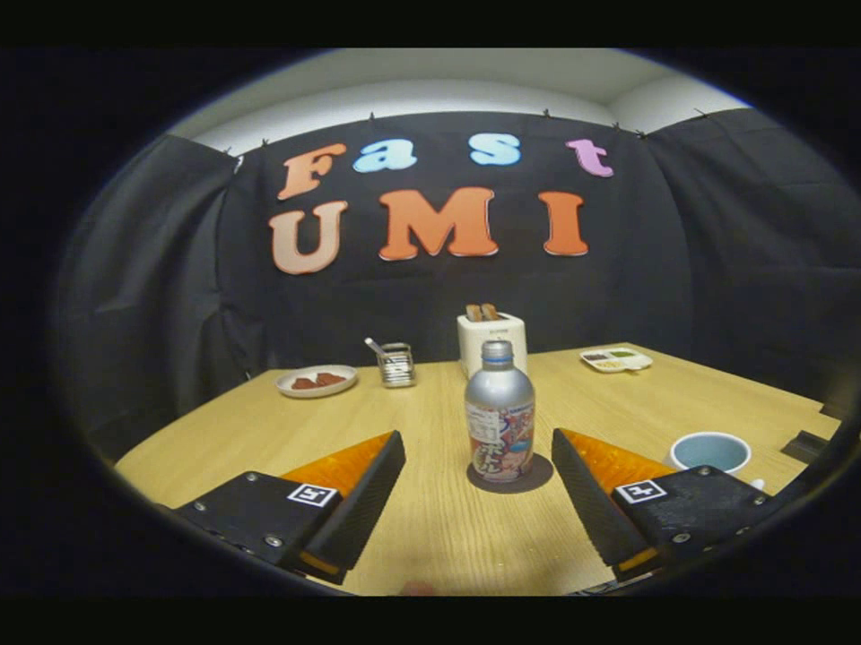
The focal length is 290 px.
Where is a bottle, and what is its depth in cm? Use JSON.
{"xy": [500, 414], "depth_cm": 22.5}
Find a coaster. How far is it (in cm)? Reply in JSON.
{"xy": [544, 471], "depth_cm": 26.0}
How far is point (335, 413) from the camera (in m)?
0.445
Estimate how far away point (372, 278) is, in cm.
73.4
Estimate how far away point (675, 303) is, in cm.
77.3
